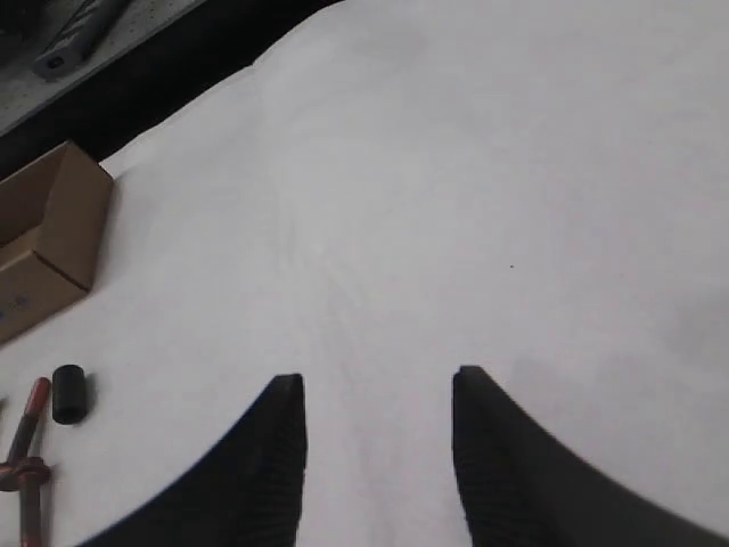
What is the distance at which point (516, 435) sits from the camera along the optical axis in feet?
0.295

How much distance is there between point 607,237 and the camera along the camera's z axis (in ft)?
0.829

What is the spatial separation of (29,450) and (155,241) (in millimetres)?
162

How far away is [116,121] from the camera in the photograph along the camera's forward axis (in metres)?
0.583

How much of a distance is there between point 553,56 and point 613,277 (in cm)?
17.7

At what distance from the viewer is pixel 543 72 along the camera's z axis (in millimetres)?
348

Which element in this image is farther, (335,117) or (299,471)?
(335,117)

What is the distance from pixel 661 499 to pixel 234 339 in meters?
0.224

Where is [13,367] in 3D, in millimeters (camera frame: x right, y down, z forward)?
(-259, 87, 406)

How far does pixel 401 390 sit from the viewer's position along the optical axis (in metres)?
0.251

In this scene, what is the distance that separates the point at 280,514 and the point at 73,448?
0.957 ft

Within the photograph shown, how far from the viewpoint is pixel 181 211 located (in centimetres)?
44.0

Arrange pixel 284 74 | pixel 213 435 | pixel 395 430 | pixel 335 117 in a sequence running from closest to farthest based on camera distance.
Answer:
pixel 395 430, pixel 213 435, pixel 335 117, pixel 284 74

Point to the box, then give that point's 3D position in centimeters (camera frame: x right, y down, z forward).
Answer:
(46, 239), at (-23.2, -0.6, 40.2)

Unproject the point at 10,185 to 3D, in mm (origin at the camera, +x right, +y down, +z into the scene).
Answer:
(-315, -55, 492)

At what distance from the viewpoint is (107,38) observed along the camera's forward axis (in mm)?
595

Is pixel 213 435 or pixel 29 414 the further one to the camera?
pixel 29 414

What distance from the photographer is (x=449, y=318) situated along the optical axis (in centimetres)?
26.3
